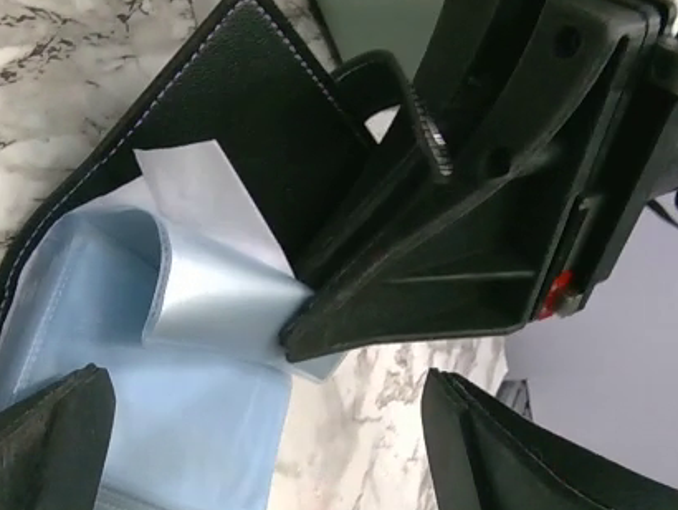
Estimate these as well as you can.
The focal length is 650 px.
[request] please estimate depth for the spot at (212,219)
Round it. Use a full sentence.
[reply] Looking through the camera, the spot at (212,219) is about 16 centimeters away.
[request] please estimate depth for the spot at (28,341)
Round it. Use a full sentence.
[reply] Looking through the camera, the spot at (28,341) is about 14 centimeters away.
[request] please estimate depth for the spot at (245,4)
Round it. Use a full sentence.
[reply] Looking through the camera, the spot at (245,4) is about 16 centimeters away.
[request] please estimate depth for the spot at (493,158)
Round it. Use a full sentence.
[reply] Looking through the camera, the spot at (493,158) is about 17 centimeters away.
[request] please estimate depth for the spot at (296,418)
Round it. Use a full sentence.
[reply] Looking through the camera, the spot at (296,418) is about 28 centimeters away.
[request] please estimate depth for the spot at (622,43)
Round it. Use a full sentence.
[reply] Looking through the camera, the spot at (622,43) is about 16 centimeters away.
